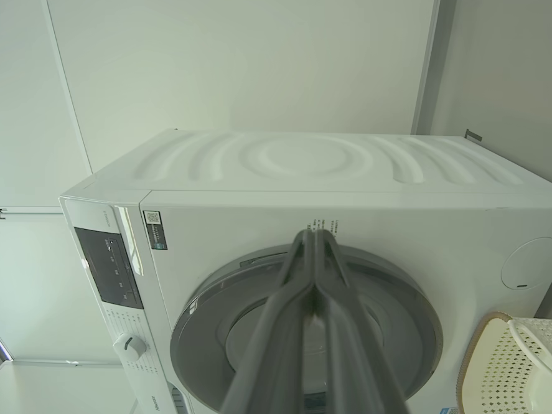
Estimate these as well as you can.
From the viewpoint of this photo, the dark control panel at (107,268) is 19 in away.
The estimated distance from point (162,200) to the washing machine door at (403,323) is 15 in.
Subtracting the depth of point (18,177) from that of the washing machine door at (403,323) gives -30 in.
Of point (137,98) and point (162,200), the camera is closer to point (162,200).
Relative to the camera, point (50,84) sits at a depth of 41 in.
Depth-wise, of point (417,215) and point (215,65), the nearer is point (417,215).
